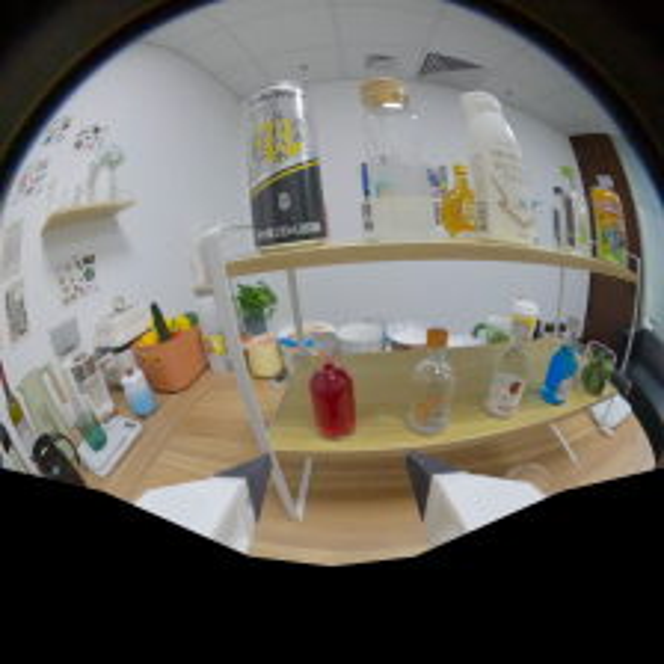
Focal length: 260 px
Query: How far back from the lens is the juice jar seen at 398,164? Tell me briefly.
Result: 5.7 in.
Query: How far back from the lens is the black can seen at 286,167? Tell me briefly.
Result: 5.7 in.
Query: How far back from the lens is the two-tier shelf seen at 446,256? Tell me briefly.
Result: 5.8 in.
Query: How far back from the lens is the red bottle seen at 333,398? Tell me briefly.
Result: 8.2 in.
Query: How far back from the lens is the surface at 538,277? Tell me briefly.
Result: 70.5 in.
Query: How far back from the lens is the orange pot seen at 173,360? Tell me briefly.
Result: 22.5 in.
